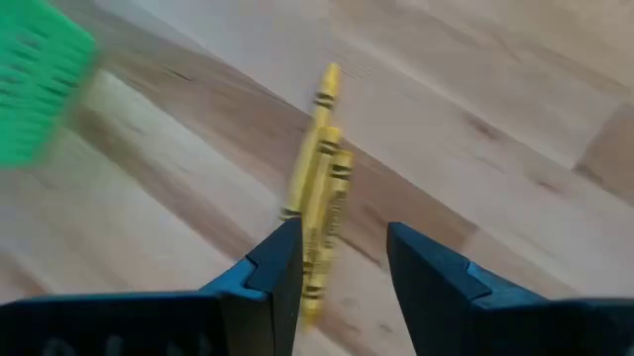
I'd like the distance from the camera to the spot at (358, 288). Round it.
16 centimetres
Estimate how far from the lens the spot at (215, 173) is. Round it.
18 centimetres
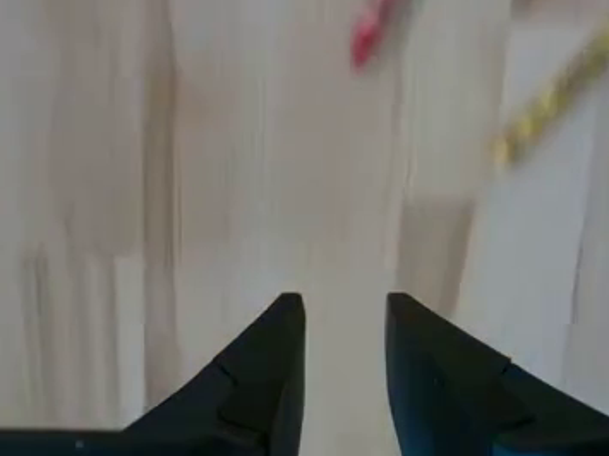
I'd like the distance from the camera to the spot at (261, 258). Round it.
20 centimetres
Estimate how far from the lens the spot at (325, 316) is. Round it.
21 centimetres
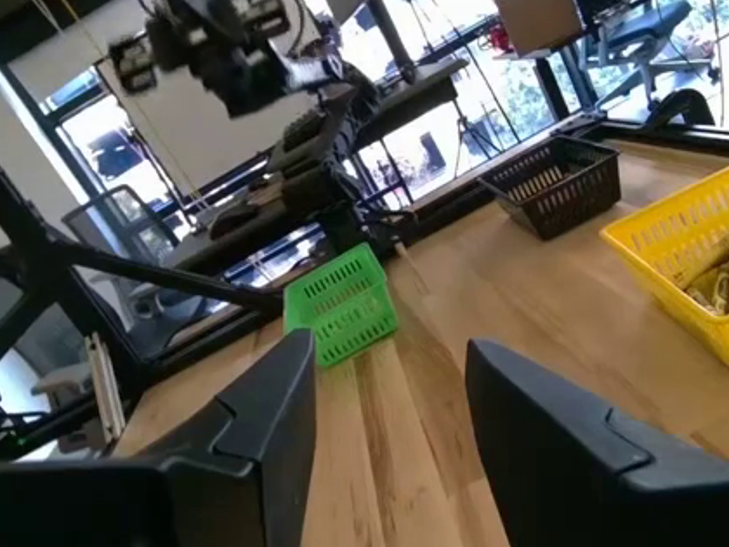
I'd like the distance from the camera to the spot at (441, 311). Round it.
56 centimetres
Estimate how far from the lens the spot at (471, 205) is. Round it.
77 centimetres
